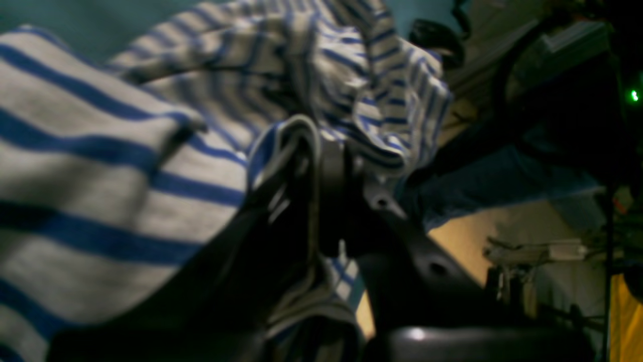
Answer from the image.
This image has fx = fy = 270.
In this photo, of point <127, 43> and point <350, 58>, the one closer to the camera is point <127, 43>.
Of the two, point <38, 181> and point <102, 78>, the farther is point <102, 78>.
The depth of point <80, 42> is 0.15 m.
Relative to the camera, point <312, 94> sits at a depth of 0.20 m.
Point <264, 125> lies at roughly 0.20 m from the camera.
